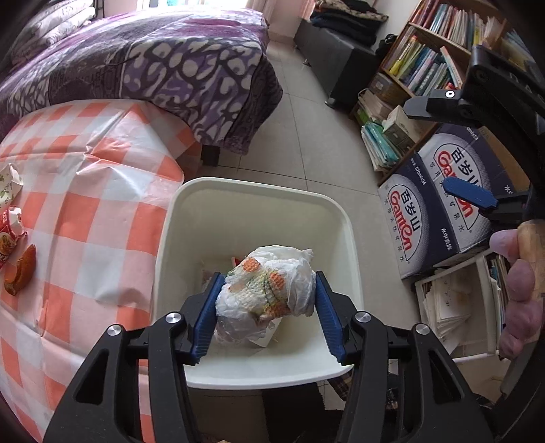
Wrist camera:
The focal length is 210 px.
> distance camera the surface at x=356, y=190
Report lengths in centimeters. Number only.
70.2
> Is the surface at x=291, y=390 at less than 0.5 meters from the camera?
Yes.
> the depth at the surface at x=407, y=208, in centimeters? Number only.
58.0
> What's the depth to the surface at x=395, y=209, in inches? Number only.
24.9
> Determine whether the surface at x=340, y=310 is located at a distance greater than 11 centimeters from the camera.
No.
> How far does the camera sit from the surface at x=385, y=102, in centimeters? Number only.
72.4
